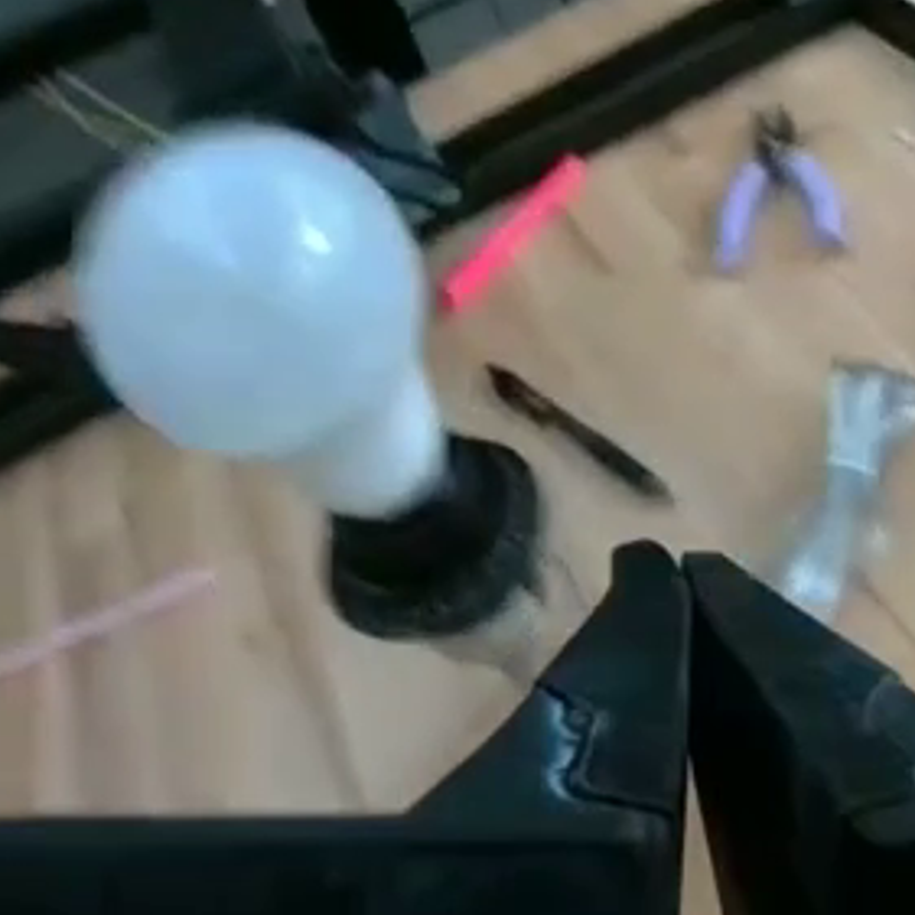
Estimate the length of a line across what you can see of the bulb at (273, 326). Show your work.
Actual span ≈ 5.5 cm
Edges: (218, 450), (348, 159)
Span in pixels = √((348 − 218)² + (450 − 159)²) = 319 px
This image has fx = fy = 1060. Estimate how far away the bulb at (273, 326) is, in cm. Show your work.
Distance = focal length × actual span / span in pixels = 1060 × 5.5 / 319 = 18.3 cm
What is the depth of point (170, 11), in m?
0.521
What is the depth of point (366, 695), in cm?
44.2
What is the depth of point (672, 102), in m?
0.616
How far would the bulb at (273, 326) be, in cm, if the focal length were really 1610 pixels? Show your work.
Distance = focal length × actual span / span in pixels = 1610 × 5.5 / 319 = 27.8 cm
